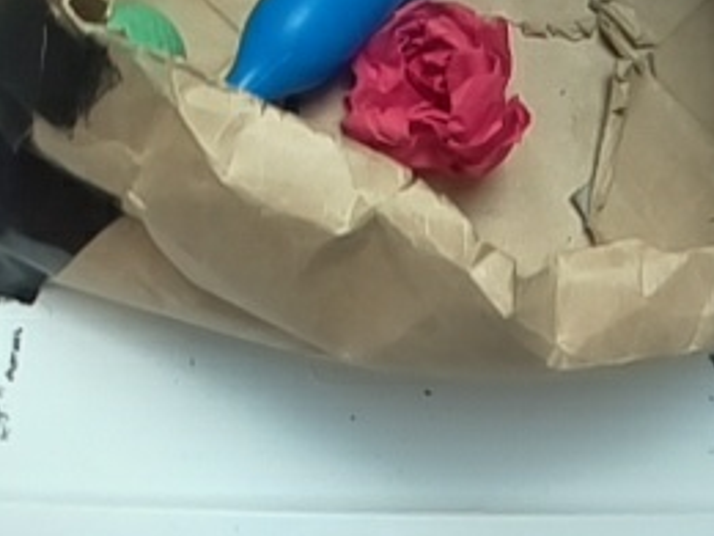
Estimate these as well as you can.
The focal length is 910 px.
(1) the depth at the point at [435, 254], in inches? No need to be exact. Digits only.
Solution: 8
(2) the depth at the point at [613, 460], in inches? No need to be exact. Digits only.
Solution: 11
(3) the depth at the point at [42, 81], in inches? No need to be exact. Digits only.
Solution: 8
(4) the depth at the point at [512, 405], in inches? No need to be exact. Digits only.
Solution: 11
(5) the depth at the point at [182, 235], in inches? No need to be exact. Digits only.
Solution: 8
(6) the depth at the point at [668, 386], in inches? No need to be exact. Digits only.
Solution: 12
